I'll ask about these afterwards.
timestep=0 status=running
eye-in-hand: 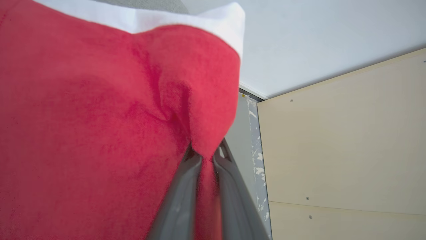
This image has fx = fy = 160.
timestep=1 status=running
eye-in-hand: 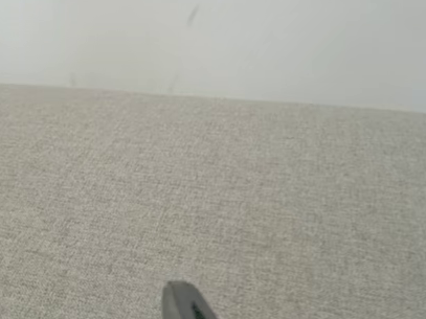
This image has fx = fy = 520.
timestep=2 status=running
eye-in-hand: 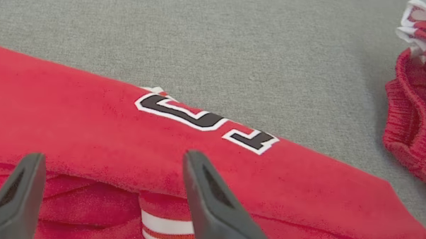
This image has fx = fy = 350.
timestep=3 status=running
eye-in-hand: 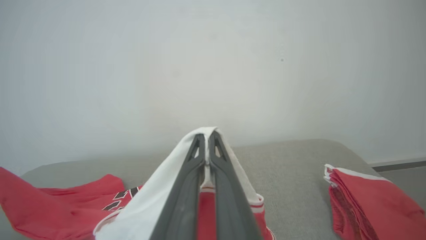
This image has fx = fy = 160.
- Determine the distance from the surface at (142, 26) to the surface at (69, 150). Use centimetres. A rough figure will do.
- 61 centimeters
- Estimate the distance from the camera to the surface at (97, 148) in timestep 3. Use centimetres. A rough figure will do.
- 68 centimeters
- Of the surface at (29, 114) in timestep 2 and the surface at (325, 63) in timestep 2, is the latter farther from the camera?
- Yes
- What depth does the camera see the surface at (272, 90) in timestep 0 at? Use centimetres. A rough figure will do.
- 73 centimeters
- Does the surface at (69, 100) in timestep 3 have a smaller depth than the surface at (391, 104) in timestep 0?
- No
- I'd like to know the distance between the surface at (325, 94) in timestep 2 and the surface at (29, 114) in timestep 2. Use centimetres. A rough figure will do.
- 22 centimeters
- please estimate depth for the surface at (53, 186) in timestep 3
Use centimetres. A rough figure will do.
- 43 centimeters
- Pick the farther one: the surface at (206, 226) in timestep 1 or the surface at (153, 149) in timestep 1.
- The surface at (153, 149) in timestep 1
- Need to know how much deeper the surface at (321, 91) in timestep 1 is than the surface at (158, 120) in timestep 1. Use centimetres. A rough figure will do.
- 21 centimeters
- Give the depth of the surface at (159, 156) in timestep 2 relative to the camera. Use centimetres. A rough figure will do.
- 16 centimeters
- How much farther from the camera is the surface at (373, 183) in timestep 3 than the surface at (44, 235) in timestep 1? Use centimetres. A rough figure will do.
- 8 centimeters
